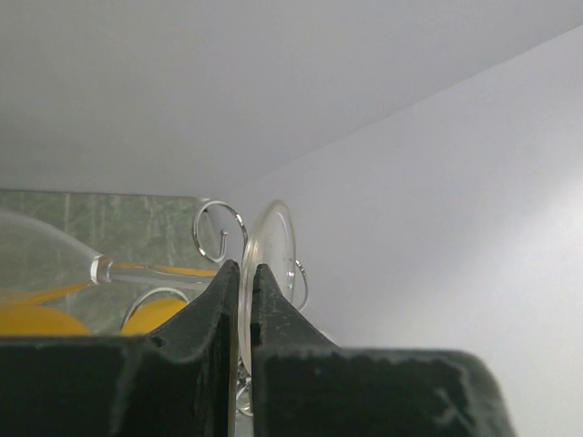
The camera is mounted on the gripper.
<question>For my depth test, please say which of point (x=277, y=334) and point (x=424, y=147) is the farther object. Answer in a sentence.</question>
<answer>Between point (x=277, y=334) and point (x=424, y=147), the greater distance from the camera belongs to point (x=424, y=147).</answer>
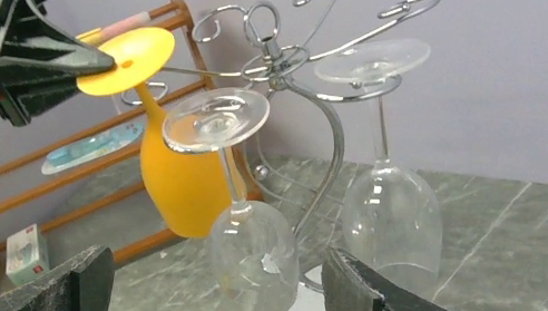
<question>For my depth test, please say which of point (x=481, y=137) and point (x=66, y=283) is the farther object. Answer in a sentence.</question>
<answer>Between point (x=481, y=137) and point (x=66, y=283), the greater distance from the camera belongs to point (x=481, y=137).</answer>
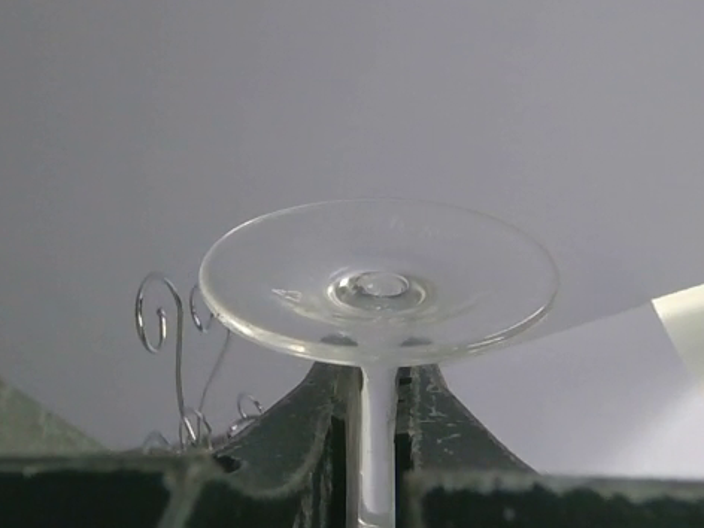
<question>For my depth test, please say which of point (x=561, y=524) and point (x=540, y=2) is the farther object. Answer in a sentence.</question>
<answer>Between point (x=561, y=524) and point (x=540, y=2), the greater distance from the camera belongs to point (x=540, y=2).</answer>
